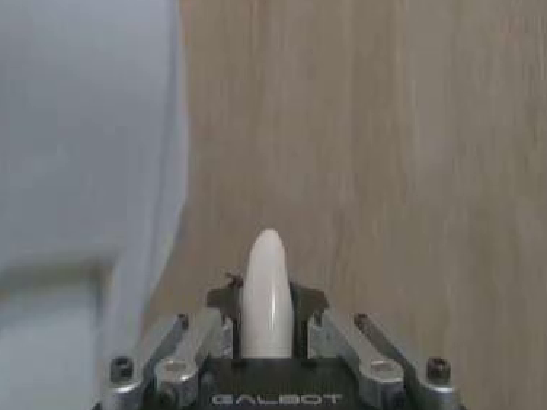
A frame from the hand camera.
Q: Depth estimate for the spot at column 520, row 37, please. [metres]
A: 0.41 metres
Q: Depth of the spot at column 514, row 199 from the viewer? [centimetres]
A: 41 centimetres
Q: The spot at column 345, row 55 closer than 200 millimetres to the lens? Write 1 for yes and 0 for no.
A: 0
